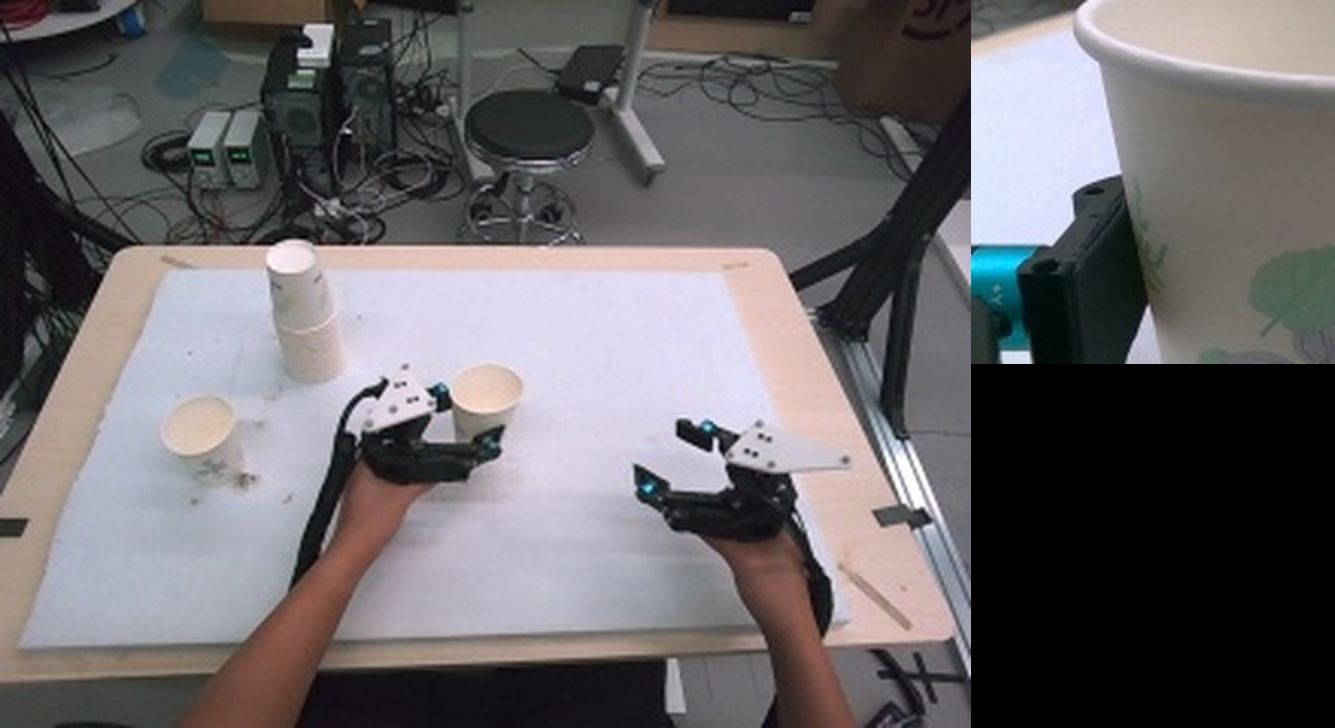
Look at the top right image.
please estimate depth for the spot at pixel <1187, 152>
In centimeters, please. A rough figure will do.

7

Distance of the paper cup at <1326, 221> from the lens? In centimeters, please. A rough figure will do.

6

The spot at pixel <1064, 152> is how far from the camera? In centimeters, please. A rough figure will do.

29

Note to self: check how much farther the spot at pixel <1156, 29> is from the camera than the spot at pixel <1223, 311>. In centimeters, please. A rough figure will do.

2

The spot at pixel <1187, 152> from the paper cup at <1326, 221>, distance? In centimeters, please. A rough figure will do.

2

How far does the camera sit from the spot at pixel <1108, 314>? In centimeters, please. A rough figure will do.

8

